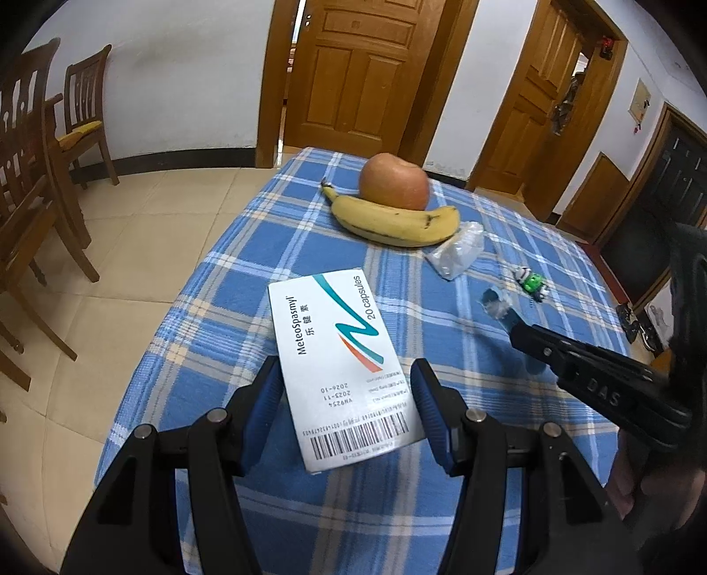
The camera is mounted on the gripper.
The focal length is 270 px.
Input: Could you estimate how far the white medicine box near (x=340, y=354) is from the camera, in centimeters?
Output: 11 centimeters
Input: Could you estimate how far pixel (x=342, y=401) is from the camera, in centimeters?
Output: 10 centimeters
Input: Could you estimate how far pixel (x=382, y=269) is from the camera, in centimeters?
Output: 23 centimeters
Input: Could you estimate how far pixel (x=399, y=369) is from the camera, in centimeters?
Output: 11 centimeters
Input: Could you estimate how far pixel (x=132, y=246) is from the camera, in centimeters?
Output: 88 centimeters
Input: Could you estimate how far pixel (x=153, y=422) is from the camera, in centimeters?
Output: 11 centimeters
